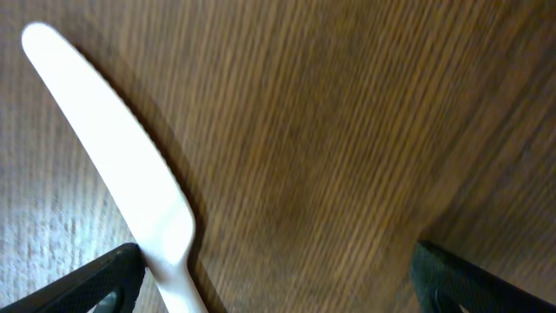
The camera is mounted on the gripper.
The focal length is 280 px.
Q1. What would it take, sideways and vertically, for the arm to point at the white plastic knife at 132,168? (Unit: mm)
A1. 45 millimetres left / 30 millimetres up

Q2. how far forward must the claw go to be level with the white plastic knife at 132,168
(Unit: mm)
A2. 7 millimetres

